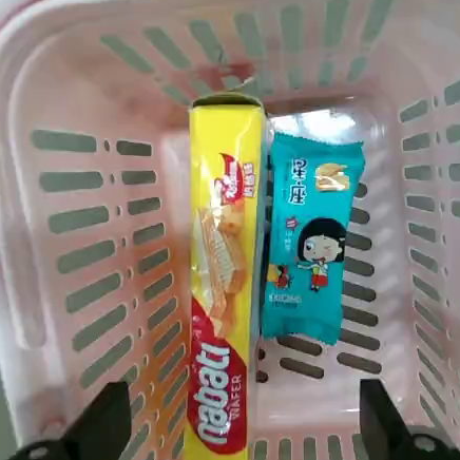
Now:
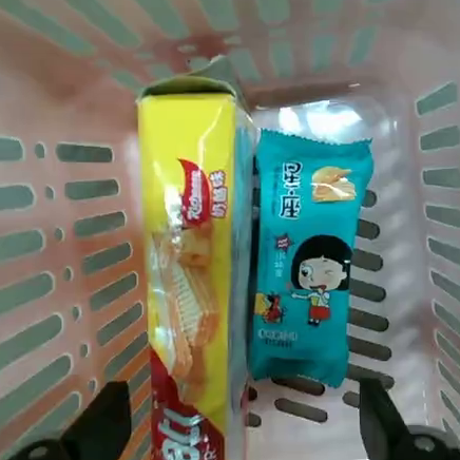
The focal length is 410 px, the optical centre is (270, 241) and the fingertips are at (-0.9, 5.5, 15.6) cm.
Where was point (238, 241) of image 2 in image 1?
[259, 217]
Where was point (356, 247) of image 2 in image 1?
[350, 230]
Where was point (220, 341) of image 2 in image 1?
[247, 290]
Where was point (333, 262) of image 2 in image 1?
[331, 239]
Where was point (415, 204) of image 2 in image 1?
[398, 194]
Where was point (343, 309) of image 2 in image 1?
[338, 278]
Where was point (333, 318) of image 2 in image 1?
[330, 285]
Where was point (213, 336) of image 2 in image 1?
[242, 286]
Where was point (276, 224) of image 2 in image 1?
[286, 208]
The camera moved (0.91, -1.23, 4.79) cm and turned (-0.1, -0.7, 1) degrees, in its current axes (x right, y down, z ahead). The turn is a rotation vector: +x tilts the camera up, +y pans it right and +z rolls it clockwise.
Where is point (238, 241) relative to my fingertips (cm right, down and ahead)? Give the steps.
In image 1: (259, 217)
Lens distortion: small
With the camera's turn undone = (259, 217) rotated by (0.1, 0.7, -1) degrees = (264, 216)
Parallax in x = 264 - 238 = 26 px
Pixels from centre = 264 - 270 = -6 px
Depth = (focal length * move right - pixels from centre * move ahead) / parallax = (410 * 0.91 - (-6) * 4.79) / 26 = (373.1 - (-28.74)) / 26 = 401.84 / 26 = 15.5 cm
Right of the camera = (x - centre x) * depth / focal length = (238 - 270) * 15.5 / 410 = -1.2 cm
Down from the camera = (y - centre y) * depth / focal length = (241 - 241) * 15.5 / 410 = 0.0 cm
Offset = (right, down, depth) - fingertips = (-1.2, 0.0, 15.5) - (-0.9, 5.5, 15.6) = (-0.3, -5.5, -0.1) cm
Between the fingers? no
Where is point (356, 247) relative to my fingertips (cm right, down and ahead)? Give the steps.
In image 1: (350, 230)
Lens distortion: small
With the camera's turn undone = (350, 230) rotated by (0.1, 0.7, -1) degrees = (355, 228)
Parallax in y = 228 - 247 = -19 px
Pixels from centre = 228 - 241 = -13 px
Depth = (focal length * move down - pixels from centre * move ahead) / parallax = (410 * (-1.23) - (-13) * 4.79) / (-19) = (-504.3 - (-62.27)) / (-19) = -442.03 / (-19) = 23.3 cm
Right of the camera = (x - centre x) * depth / focal length = (356 - 270) * 23.3 / 410 = 4.9 cm
Down from the camera = (y - centre y) * depth / focal length = (247 - 241) * 23.3 / 410 = 0.3 cm
Offset = (right, down, depth) - fingertips = (4.9, 0.3, 23.3) - (-0.9, 5.5, 15.6) = (5.8, -5.2, 7.7) cm
Between the fingers? no
